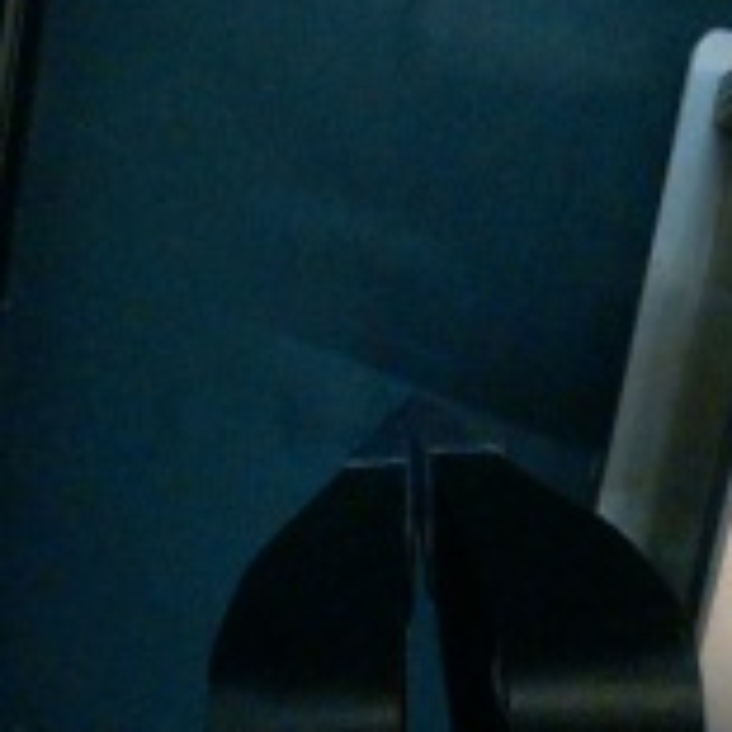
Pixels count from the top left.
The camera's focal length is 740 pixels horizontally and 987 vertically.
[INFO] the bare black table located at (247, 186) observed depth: 219 millimeters
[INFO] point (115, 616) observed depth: 241 millimeters
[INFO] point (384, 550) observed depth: 90 millimeters
